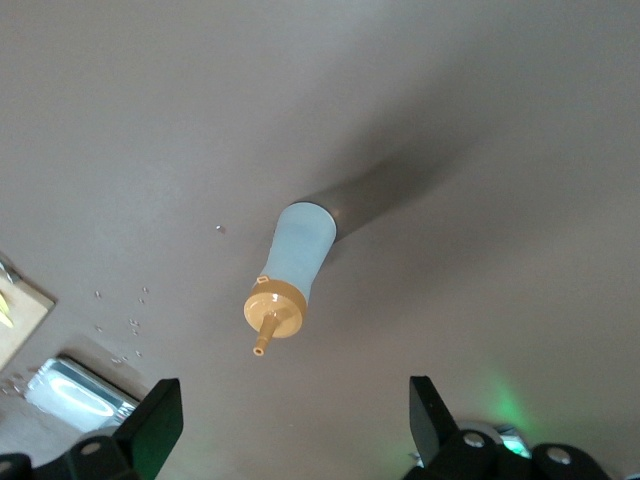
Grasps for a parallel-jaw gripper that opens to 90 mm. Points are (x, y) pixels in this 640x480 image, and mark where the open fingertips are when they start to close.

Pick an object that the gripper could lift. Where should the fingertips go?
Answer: [[246, 278], [277, 352]]

